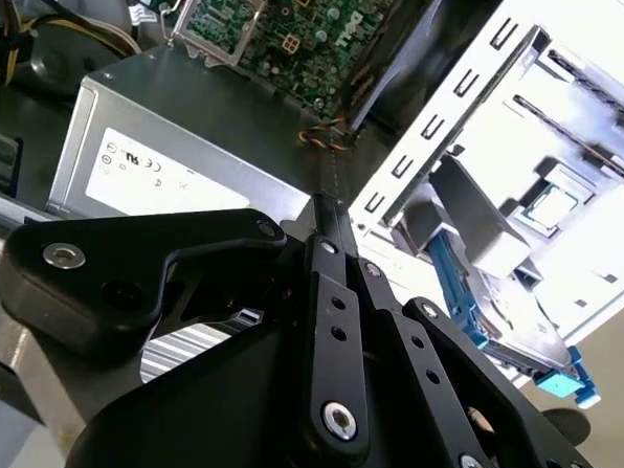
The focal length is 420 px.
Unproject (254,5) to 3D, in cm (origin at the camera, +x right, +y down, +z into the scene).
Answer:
(-4.1, -16.2, 29.0)

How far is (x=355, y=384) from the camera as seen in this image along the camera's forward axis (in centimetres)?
7.0

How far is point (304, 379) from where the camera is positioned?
6.6 cm

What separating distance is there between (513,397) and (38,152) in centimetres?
30.9

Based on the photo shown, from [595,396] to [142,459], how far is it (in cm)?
33.9

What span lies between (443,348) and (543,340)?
25.6 cm

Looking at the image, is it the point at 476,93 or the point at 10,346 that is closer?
the point at 10,346

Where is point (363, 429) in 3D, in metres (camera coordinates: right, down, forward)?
(0.008, 0.029, 0.062)

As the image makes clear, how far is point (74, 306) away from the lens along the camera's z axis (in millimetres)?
63

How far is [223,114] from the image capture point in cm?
24.2

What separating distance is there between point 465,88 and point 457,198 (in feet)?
0.518

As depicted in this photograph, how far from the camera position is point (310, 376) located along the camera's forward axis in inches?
2.64

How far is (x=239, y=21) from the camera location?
0.301 meters

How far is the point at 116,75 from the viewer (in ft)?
0.672

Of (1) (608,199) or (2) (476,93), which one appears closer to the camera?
(2) (476,93)

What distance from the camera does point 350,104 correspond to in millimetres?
228

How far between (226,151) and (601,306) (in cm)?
46.6

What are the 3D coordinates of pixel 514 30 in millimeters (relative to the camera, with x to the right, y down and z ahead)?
(80, -81, 163)

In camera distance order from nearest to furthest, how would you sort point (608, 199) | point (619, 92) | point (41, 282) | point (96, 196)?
point (41, 282), point (96, 196), point (619, 92), point (608, 199)

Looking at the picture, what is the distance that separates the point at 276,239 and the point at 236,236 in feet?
0.043

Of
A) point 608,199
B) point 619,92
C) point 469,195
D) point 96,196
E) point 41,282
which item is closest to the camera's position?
point 41,282

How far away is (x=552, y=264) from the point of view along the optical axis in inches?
17.04

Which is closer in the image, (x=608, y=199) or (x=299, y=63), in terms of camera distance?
(x=299, y=63)
